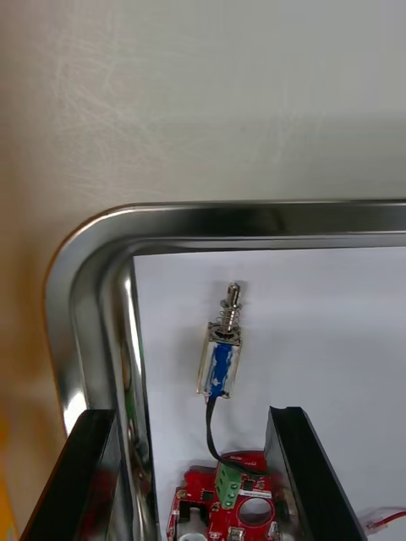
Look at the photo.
Depth reading at the spot at pixel column 65, row 402? [centimetres] Just the number.

13.1

How far is the spot at pixel column 197, row 450 from where the picture was taken? [centimetres] Just the number.

17.5

The spot at pixel column 190, row 177 — depth? [centimetres] Just the number.

13.4

